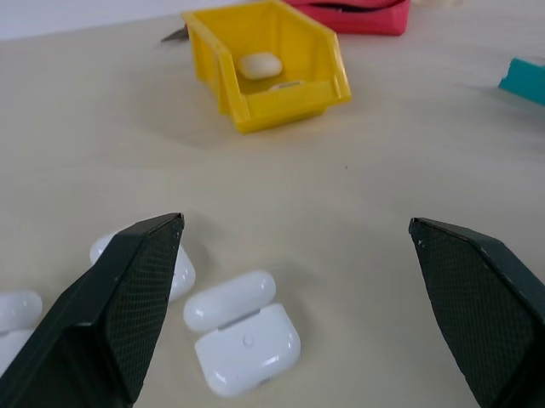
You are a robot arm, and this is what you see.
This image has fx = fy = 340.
Q1. gripper aperture needed for the glossy white hinged case? Use millimeters. Say it as you would aloud.
A1. fifty-one millimetres

